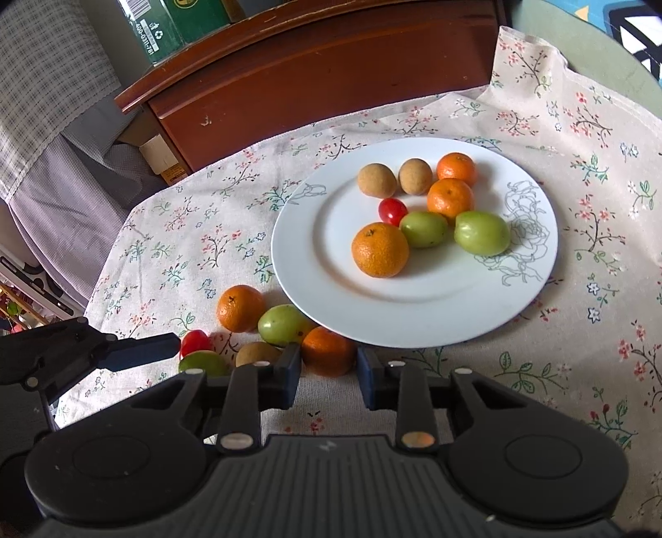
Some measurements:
What's the distance from my viewpoint to pixel x=196, y=191 (inches)? Format: JSON

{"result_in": 14.1}

Range to the small tangerine at pixel x=329, y=352 (inches)? Format: JSON

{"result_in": 5.9}

In this image, is the white plate at pixel x=414, y=315 over 9.6 inches away from the camera? Format: JSON

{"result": false}

